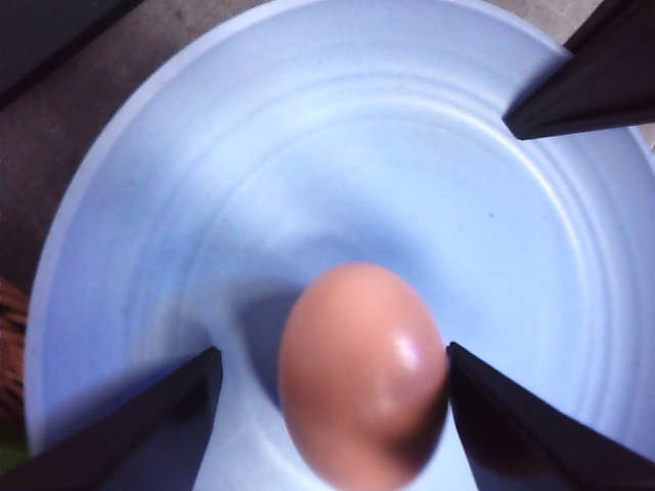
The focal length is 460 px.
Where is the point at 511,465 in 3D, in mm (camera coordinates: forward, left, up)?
(89, -32, -42)

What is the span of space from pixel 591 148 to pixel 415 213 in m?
0.06

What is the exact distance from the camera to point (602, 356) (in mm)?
167

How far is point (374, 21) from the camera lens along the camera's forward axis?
12.9cm

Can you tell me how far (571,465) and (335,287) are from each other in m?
0.06

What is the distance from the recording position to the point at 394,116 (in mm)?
154

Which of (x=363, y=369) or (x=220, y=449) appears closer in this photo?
(x=363, y=369)

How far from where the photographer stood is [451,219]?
16.5cm

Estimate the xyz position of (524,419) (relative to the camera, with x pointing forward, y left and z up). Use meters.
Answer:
(0.085, -0.034, -0.032)

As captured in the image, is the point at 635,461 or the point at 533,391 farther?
the point at 533,391

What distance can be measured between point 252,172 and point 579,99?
98 mm

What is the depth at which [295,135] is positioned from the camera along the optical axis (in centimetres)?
14.5

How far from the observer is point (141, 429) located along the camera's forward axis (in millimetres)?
82

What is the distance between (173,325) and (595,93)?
5.22 inches

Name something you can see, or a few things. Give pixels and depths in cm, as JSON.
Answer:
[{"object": "egg", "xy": [358, 380], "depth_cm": 10.2}, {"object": "plate", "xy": [358, 153], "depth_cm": 15.5}]

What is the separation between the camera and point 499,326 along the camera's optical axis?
6.58 inches

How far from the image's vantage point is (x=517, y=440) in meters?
0.09
